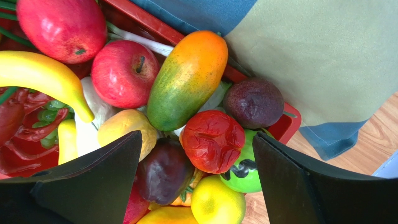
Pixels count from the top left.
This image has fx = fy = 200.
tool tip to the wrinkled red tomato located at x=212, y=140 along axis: 1.3 centimetres
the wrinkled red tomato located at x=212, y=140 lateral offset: 1.5 centimetres right
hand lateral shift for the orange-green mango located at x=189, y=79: 0.6 centimetres left
